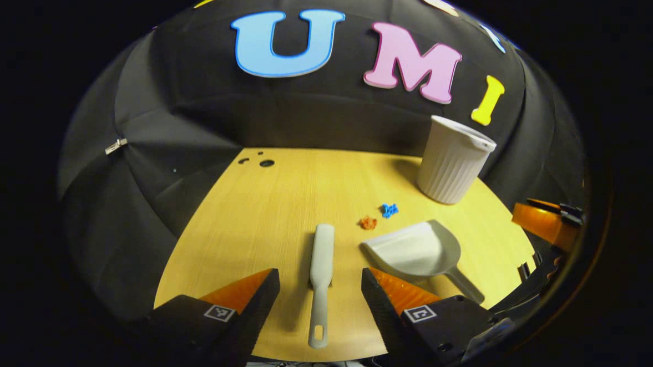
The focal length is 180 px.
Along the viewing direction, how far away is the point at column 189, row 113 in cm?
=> 43.1
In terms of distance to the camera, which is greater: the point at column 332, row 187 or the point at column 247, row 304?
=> point at column 332, row 187
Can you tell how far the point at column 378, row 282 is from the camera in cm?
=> 11.5
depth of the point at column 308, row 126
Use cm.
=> 56.8
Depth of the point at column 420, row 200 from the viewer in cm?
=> 44.7
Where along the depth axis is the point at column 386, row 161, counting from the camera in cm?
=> 62.8
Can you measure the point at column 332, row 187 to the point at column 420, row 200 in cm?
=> 25.3
